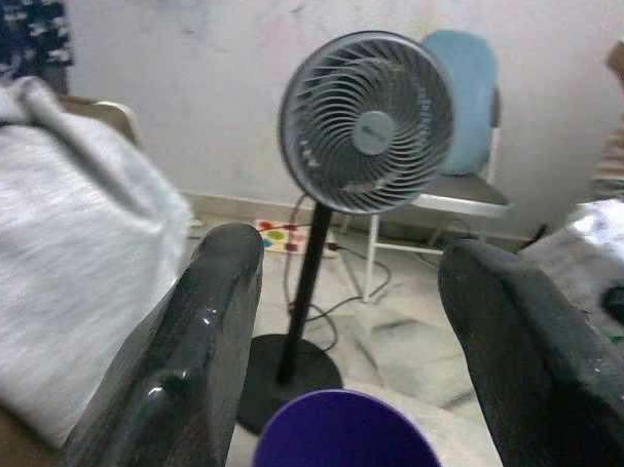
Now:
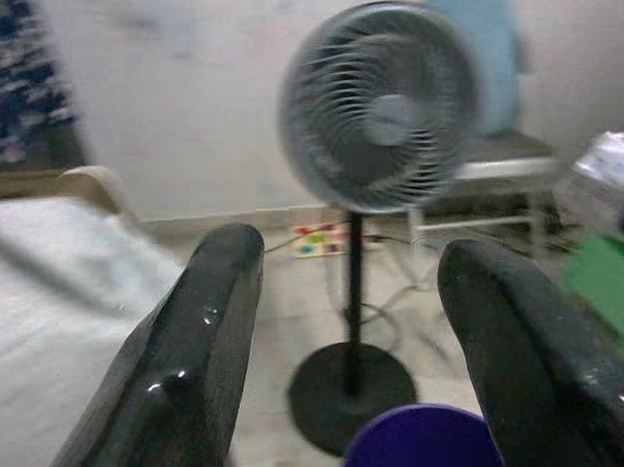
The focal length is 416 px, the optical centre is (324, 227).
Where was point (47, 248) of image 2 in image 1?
[101, 150]
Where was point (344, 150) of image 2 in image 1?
[330, 149]
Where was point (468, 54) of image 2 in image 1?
[451, 94]
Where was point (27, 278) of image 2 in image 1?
[84, 167]
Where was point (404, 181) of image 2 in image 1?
[377, 189]
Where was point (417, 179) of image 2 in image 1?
[389, 190]
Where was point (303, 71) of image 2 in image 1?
[311, 72]
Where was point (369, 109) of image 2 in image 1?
[358, 119]
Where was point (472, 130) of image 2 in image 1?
[441, 159]
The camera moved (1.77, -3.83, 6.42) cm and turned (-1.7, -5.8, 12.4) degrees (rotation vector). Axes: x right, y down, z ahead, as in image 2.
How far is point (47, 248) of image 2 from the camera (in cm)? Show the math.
In image 1: (101, 150)
Lens distortion: small
With the camera's turn undone = (101, 150) rotated by (1.7, 5.8, -12.4) degrees = (140, 185)
Parallax in x = 140 − 47 = 93 px
Pixels from centre = 140 − 324 = -184 px
Depth = (focal length × move right − pixels from centre × move ahead) / parallax = (416 × 1.77 − (-184) × 6.42) / 93 = (736.32 − (-1181.28)) / 93 = 1917.6 / 93 = 20.6 cm
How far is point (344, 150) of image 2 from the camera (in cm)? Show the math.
In image 1: (330, 149)
Lens distortion: small
With the camera's turn undone = (330, 149) rotated by (1.7, 5.8, -12.4) degrees = (354, 132)
Parallax in y = 132 − 150 = -18 px
Pixels from centre = 132 − 227 = -95 px
Depth = (focal length × move down − pixels from centre × move ahead) / parallax = (416 × (-3.83) − (-95) × 6.42) / (-18) = (-1593.28 − (-609.9)) / (-18) = -983.38 / (-18) = 54.6 cm
